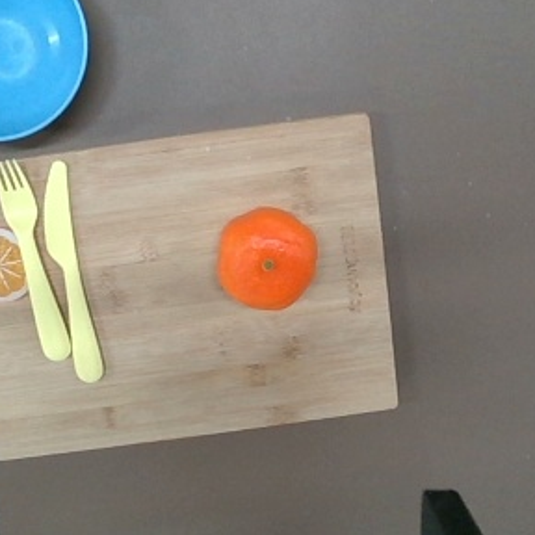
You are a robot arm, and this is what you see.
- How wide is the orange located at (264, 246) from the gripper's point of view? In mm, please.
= 68
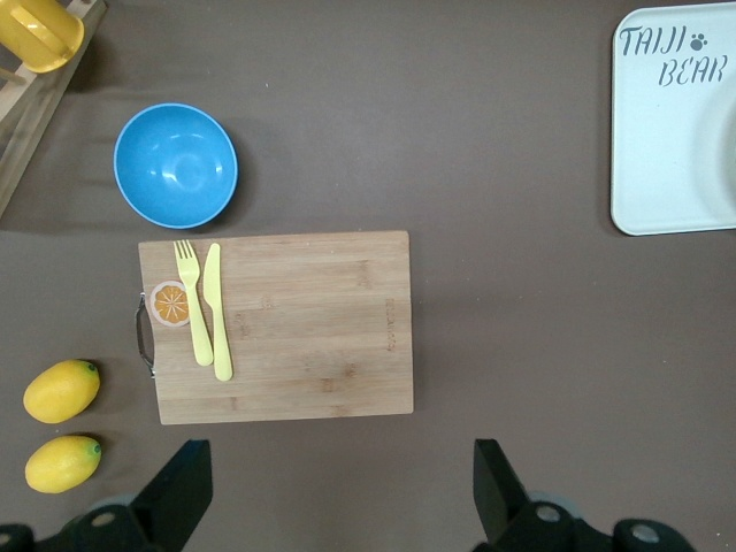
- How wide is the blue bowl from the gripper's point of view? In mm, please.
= 132
